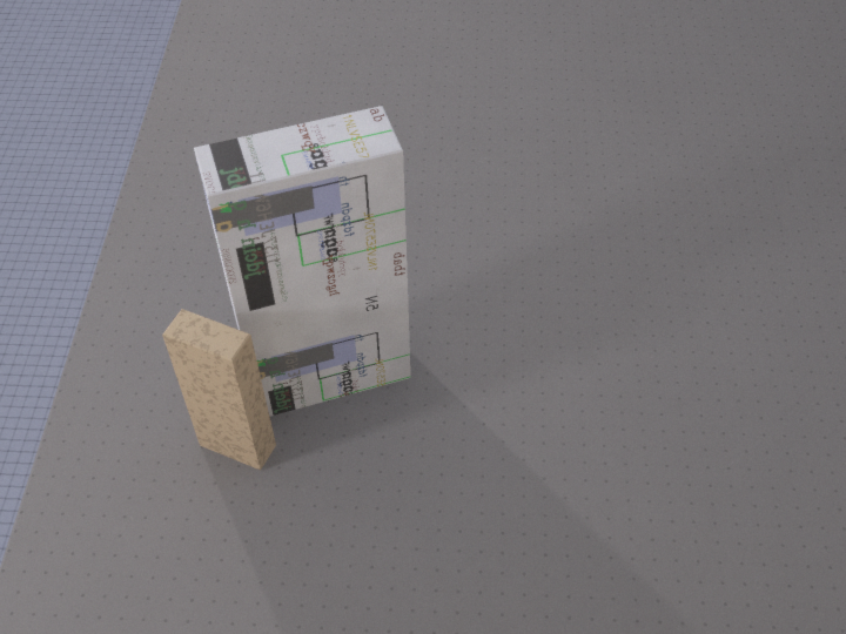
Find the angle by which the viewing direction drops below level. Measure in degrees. 52
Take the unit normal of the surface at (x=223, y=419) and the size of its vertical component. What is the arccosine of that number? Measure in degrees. 90
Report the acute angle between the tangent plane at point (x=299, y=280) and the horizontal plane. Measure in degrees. 90
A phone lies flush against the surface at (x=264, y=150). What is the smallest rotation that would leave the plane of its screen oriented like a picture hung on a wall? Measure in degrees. 90
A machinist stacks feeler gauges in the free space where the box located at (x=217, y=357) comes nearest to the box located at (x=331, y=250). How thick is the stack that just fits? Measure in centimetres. 1.2
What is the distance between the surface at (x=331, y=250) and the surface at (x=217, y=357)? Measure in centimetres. 7.6
